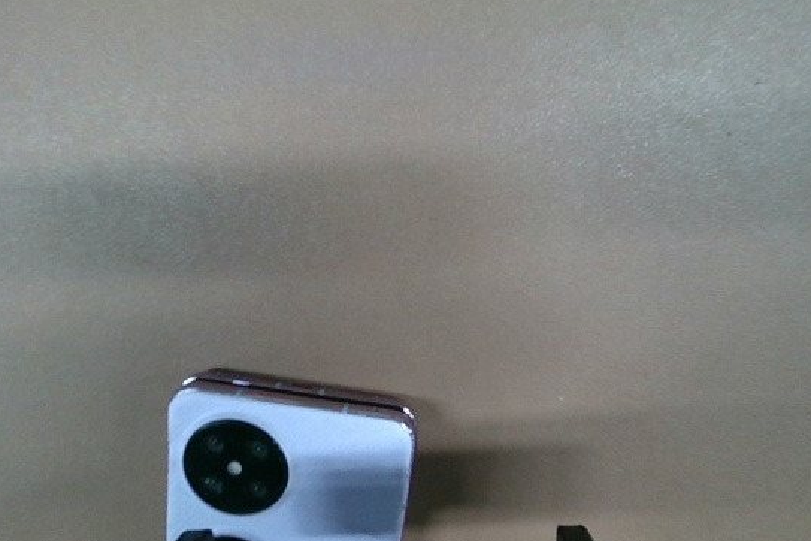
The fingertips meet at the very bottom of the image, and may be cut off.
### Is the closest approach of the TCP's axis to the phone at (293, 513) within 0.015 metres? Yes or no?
no

